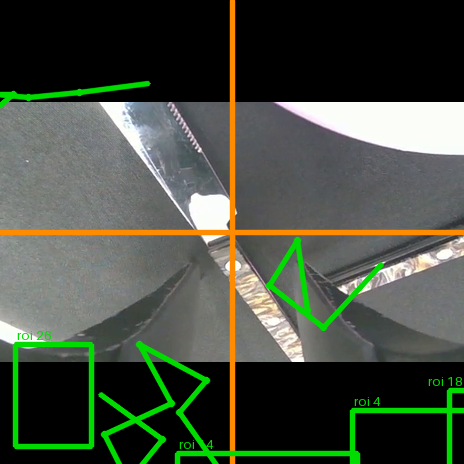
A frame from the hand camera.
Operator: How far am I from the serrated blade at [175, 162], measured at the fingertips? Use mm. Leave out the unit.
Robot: 59
